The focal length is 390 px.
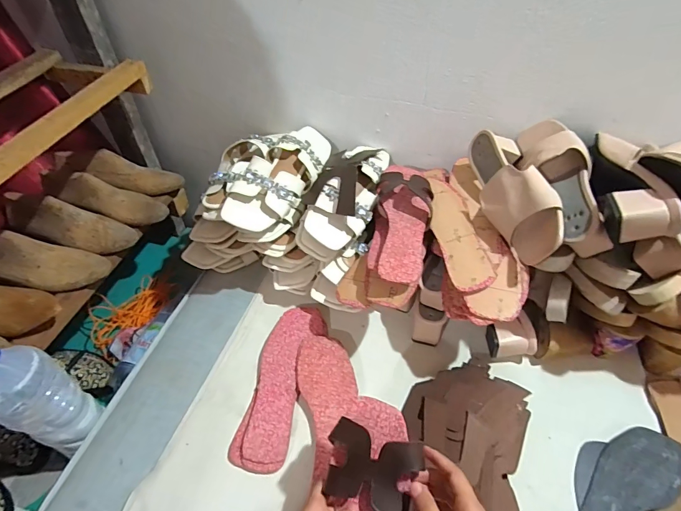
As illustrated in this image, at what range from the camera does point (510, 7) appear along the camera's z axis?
0.528m

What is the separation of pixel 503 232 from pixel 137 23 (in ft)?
2.366

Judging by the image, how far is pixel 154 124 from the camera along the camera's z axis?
0.830 metres

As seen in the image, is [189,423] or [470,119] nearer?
[189,423]

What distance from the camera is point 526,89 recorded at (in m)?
0.582

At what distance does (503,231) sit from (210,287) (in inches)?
20.53

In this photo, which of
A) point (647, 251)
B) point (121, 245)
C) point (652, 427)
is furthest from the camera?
point (121, 245)

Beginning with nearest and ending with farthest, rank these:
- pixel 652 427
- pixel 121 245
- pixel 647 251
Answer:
1. pixel 647 251
2. pixel 652 427
3. pixel 121 245

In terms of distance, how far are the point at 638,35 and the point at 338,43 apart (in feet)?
1.414

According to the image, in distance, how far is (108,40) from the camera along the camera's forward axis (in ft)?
2.299

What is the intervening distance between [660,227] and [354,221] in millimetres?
380

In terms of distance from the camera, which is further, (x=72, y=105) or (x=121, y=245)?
(x=121, y=245)

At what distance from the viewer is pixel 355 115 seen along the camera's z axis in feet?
2.325

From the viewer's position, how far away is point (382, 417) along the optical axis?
43.3 cm

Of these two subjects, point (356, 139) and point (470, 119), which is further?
point (356, 139)

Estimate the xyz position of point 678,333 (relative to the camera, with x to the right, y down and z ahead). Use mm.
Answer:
(483, 111, 536)

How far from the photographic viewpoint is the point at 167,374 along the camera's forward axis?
630 mm

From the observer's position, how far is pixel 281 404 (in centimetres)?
57.0

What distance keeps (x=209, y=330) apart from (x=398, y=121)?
49.7 centimetres

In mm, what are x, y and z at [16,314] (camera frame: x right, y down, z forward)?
(-474, 86, 592)

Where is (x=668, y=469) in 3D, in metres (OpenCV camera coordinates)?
(0.425, 0.277, 0.492)

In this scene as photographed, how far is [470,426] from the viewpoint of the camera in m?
0.506

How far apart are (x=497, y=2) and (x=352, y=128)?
301mm
